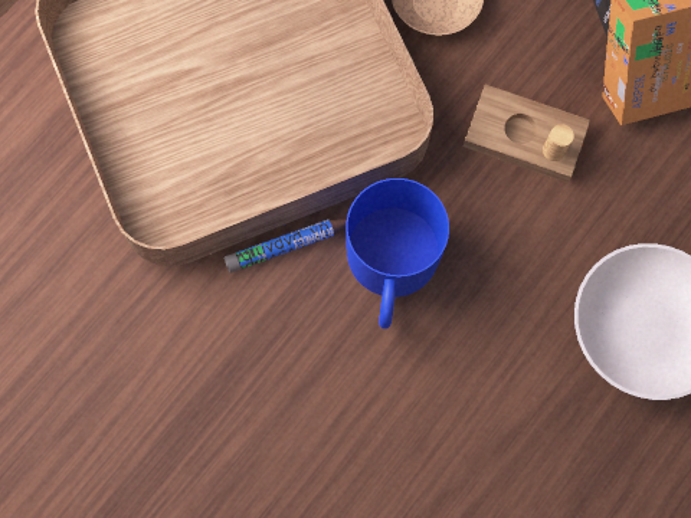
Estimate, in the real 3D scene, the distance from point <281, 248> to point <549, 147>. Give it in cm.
24.4 cm
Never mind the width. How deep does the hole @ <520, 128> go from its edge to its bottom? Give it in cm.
1.0 cm
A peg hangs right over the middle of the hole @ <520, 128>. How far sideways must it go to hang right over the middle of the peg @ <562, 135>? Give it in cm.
3.5 cm
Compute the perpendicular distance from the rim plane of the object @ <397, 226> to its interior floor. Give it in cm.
6.9 cm
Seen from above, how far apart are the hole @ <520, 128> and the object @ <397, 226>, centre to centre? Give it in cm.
15.7 cm
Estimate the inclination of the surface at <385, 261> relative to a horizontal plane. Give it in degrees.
0 degrees
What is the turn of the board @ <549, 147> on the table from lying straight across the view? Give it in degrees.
20 degrees
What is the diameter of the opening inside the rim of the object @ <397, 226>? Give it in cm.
8.0 cm
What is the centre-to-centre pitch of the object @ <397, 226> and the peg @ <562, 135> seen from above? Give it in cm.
16.6 cm
